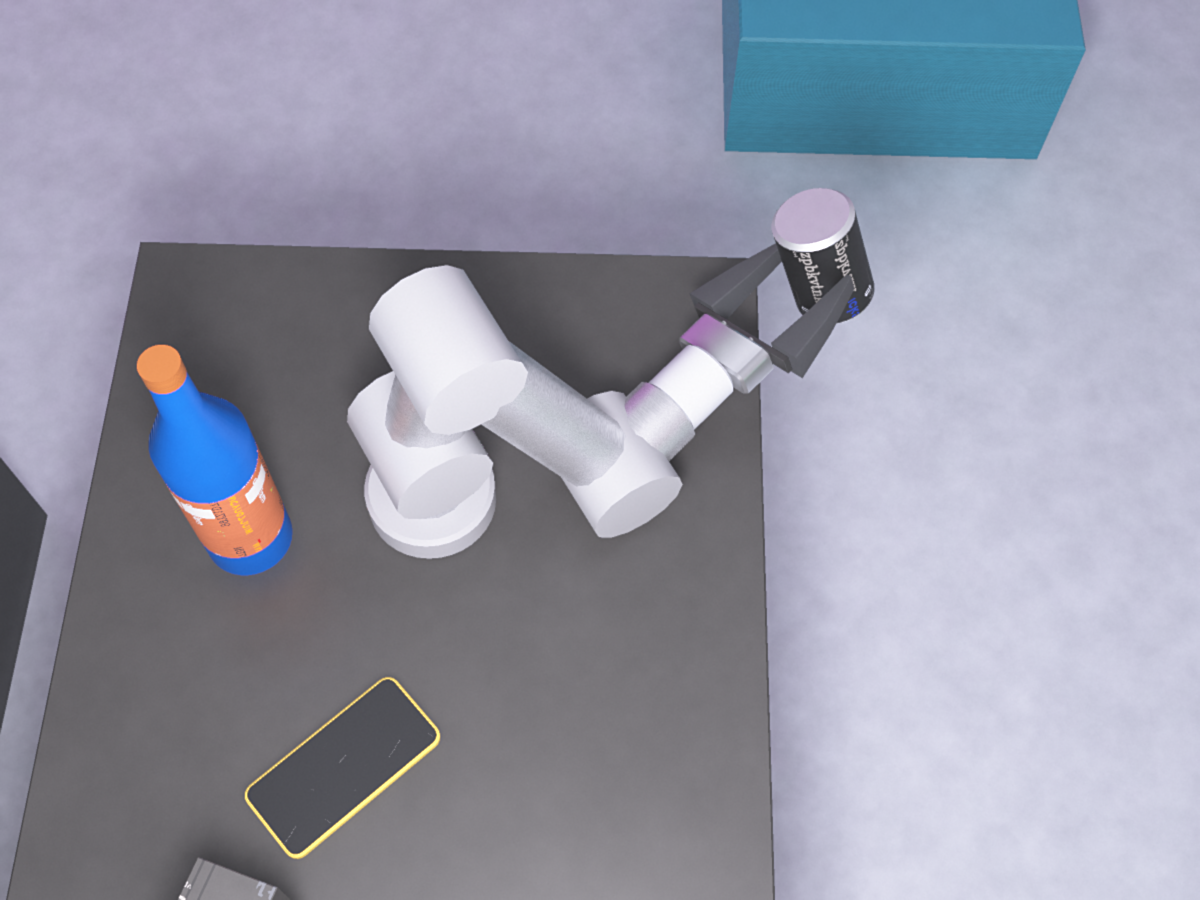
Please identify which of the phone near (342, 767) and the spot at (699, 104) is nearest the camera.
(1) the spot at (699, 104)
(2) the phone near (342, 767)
2

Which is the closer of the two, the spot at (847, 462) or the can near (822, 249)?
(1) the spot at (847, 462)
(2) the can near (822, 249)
2

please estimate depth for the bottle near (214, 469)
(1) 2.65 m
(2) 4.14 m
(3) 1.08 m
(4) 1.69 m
3

